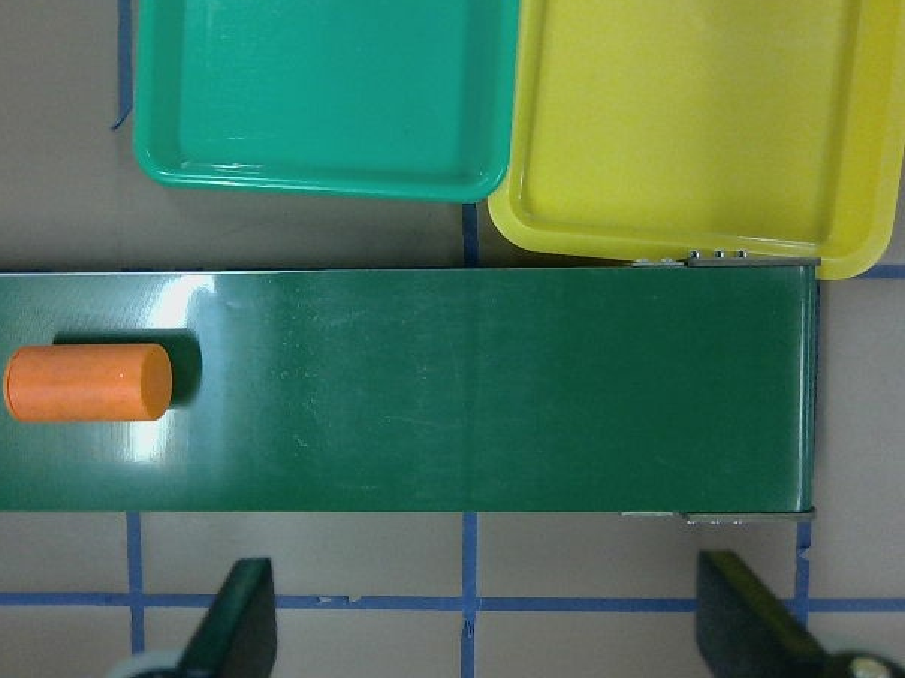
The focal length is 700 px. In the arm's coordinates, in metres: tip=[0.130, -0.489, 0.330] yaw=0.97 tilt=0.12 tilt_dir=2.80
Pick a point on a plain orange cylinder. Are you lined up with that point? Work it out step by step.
Plain orange cylinder: at (65, 382)
Spot straight below the gripper: (464, 414)
Offset right in the image ≈ -0.230 m
Offset up in the image ≈ 0.028 m
Image right, in the arm's axes = (cos(yaw), sin(yaw)) = (cos(0.97), sin(0.97)) = (0.565, 0.825)
Image up, in the arm's axes = (-sin(yaw), cos(yaw)) = (-0.825, 0.565)
Move = offset right × image right + offset up × image up = -0.230 × (0.565, 0.825) + 0.028 × (-0.825, 0.565) = (-0.153, -0.174) m
New position = tip + move = (0.130, -0.489) + (-0.153, -0.174) = (-0.023, -0.663) m
Distance to move = √((-0.153)² + (-0.174)²) = 0.232 m
Lined up (within 0.02 m)? 0.232 ≥ 0.02, so no
